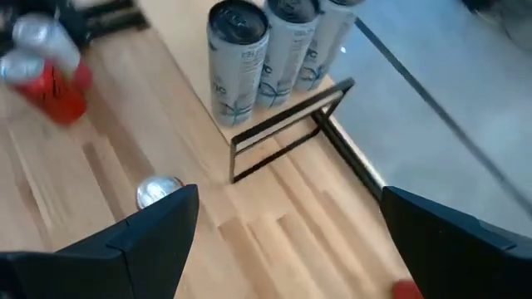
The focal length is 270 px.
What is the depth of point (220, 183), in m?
0.483
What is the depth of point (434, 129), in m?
1.690
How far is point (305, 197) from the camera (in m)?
0.498
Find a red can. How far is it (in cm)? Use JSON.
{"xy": [28, 71], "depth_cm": 37.6}
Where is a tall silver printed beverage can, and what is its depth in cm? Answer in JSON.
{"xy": [237, 26], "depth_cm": 23.4}
